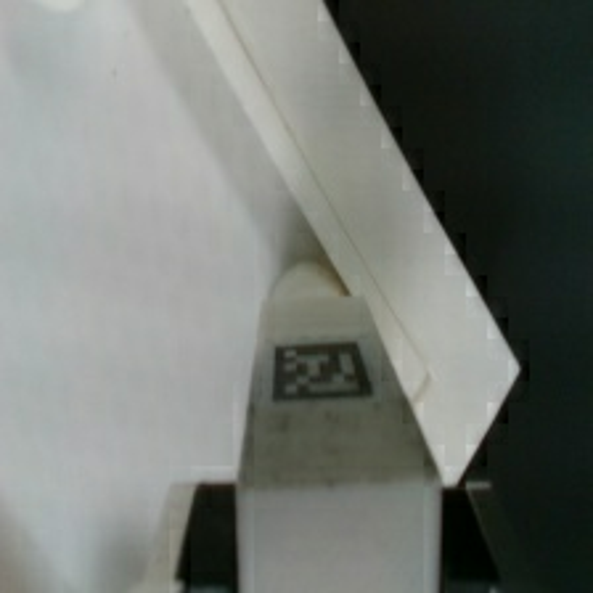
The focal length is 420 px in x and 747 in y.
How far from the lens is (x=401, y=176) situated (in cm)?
12.5

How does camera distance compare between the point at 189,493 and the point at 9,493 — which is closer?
the point at 189,493

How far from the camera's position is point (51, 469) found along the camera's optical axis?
0.158 metres

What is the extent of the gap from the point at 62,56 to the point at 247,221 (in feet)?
0.226

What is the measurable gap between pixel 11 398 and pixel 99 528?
0.042m

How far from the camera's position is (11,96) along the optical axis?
14.3 cm

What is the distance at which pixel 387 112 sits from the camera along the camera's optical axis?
0.149 meters

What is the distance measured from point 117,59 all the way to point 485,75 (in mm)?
127

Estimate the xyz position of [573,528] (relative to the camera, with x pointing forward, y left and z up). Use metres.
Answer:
(0.169, -0.110, -0.054)

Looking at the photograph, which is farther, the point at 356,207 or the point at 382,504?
the point at 356,207

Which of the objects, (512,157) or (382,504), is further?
(512,157)

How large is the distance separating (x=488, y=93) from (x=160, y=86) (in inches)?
4.52

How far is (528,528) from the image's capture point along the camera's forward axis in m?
0.169

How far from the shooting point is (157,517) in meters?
0.161

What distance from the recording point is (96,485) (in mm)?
159

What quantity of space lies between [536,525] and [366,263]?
0.337ft

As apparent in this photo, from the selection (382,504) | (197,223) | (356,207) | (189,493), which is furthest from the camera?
(197,223)

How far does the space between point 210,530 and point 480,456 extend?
0.126 m

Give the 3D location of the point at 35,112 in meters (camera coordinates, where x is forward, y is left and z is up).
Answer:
(0.143, 0.091, 0.034)

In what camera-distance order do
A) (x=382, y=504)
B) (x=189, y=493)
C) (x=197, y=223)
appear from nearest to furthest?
(x=382, y=504)
(x=189, y=493)
(x=197, y=223)

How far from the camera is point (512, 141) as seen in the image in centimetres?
15.1

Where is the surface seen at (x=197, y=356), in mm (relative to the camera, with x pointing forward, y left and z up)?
(155, 38, -13)

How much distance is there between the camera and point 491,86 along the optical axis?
14.9cm
